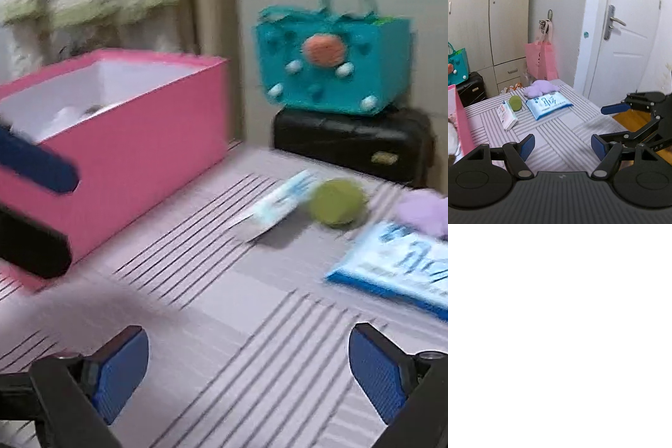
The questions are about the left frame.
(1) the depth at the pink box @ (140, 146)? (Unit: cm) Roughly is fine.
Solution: 39
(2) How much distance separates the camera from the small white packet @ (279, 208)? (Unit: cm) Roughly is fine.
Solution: 36
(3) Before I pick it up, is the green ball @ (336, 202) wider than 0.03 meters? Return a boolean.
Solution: true
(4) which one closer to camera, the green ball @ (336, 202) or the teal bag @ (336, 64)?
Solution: green ball
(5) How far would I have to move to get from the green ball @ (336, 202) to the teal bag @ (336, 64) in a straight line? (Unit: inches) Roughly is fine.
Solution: 25
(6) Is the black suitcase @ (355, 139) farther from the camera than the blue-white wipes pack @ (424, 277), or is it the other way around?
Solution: black suitcase
